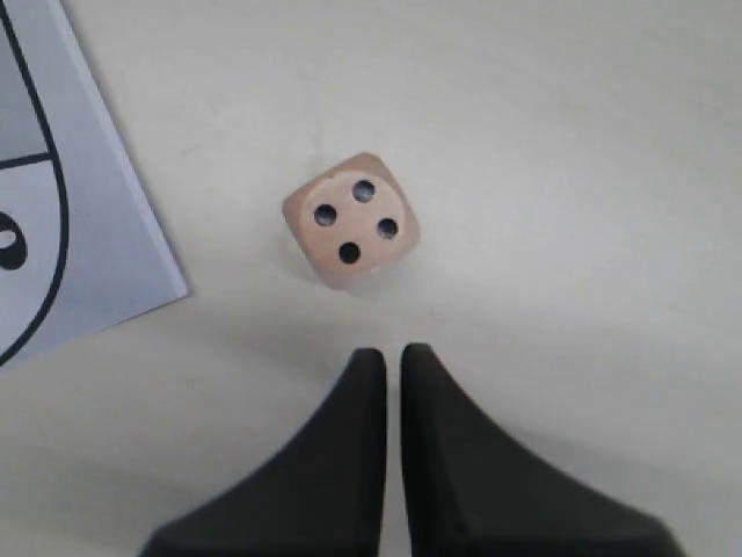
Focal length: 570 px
How far off is the die from whoever took this picture?
[A] 30.2 cm
[B] 14.3 cm
[C] 6.7 cm
[D] 3.2 cm

B

Is the die's width under 6.4 cm?
[A] No
[B] Yes

B

